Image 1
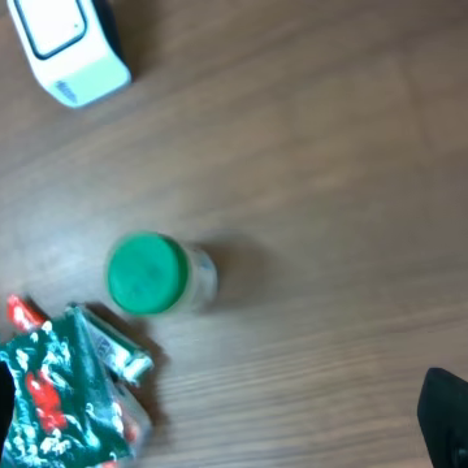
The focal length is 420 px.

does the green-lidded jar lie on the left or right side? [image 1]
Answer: left
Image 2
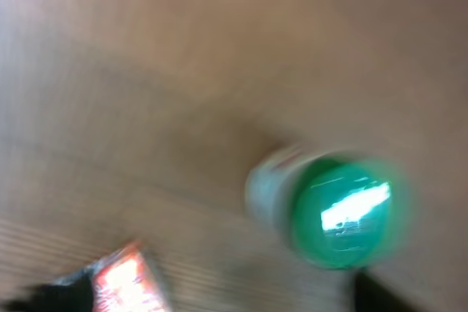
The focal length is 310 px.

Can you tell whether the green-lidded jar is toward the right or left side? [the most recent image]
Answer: right
